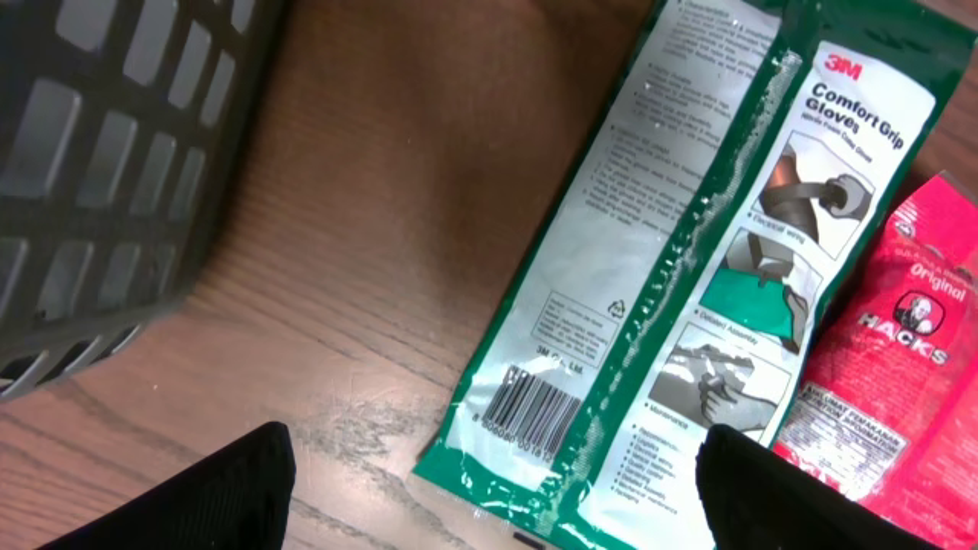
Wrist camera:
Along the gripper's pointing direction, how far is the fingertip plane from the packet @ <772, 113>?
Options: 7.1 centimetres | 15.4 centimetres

15.4 centimetres

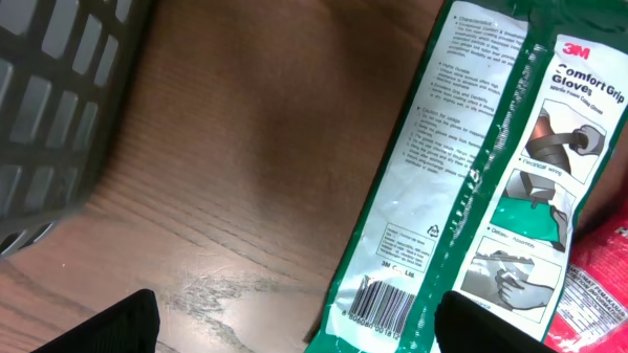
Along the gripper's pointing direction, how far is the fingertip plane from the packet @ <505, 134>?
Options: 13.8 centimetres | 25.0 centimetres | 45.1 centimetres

13.8 centimetres

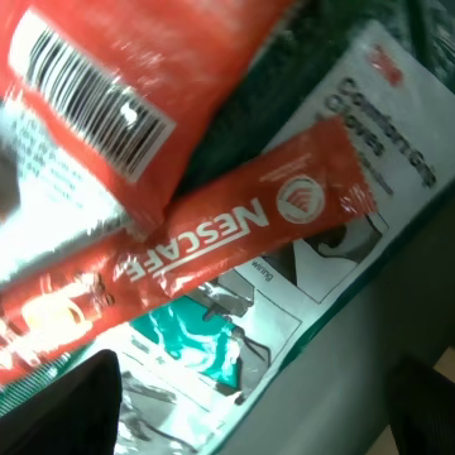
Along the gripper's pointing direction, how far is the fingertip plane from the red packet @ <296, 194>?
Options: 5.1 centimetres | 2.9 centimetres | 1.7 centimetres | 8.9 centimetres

5.1 centimetres

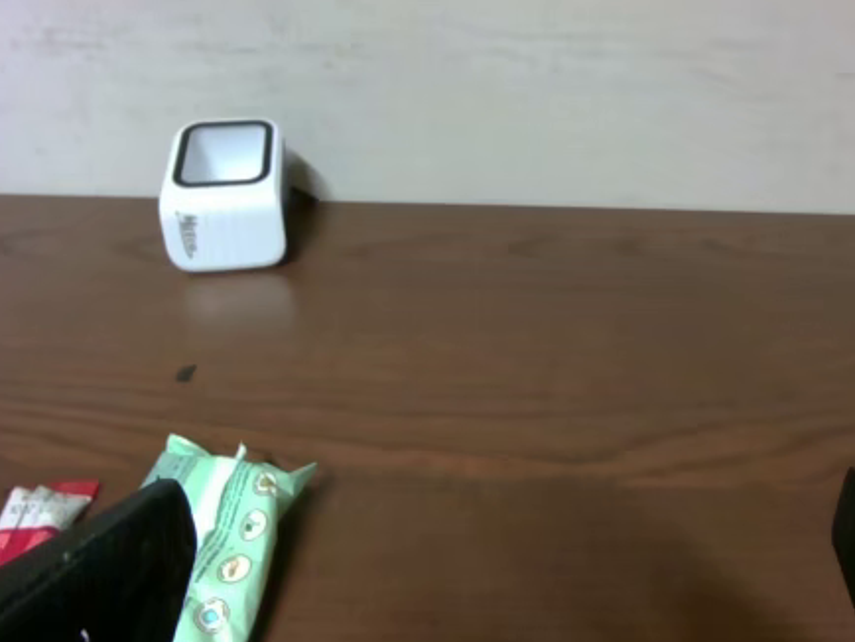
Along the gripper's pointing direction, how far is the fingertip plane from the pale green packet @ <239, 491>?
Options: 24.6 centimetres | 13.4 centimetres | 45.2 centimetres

13.4 centimetres

